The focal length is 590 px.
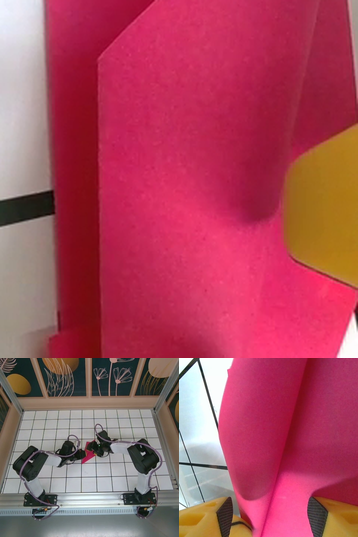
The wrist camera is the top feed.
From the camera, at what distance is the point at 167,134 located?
0.104m

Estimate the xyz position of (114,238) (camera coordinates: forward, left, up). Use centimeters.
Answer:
(9.9, 1.0, -1.0)

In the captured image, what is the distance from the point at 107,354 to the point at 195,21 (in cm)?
6.0

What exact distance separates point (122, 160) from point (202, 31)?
0.029m

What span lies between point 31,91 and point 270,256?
0.200ft

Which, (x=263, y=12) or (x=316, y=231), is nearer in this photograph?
(x=316, y=231)

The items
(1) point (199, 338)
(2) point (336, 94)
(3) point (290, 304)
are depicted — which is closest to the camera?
(1) point (199, 338)

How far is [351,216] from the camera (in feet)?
0.254

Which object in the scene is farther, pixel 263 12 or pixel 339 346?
pixel 339 346

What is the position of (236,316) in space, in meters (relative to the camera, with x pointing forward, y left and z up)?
(0.111, -0.011, -0.026)

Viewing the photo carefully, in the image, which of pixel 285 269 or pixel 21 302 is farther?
pixel 285 269

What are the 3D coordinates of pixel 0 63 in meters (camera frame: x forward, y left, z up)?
(0.097, 0.028, 0.018)

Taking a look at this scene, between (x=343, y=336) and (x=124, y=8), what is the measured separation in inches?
3.65

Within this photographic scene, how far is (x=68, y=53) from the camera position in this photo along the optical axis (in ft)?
0.342

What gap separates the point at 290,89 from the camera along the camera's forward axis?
119mm

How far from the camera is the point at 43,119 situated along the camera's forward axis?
0.100 m

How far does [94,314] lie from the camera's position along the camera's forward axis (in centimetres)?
10.0

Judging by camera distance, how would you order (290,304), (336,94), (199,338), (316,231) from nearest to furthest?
(316,231), (199,338), (290,304), (336,94)

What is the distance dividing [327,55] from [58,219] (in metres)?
0.090

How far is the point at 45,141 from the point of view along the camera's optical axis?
100 millimetres

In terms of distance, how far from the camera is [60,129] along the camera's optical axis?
10.1 centimetres

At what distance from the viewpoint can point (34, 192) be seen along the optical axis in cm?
9.7

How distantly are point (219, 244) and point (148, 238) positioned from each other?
0.58 inches
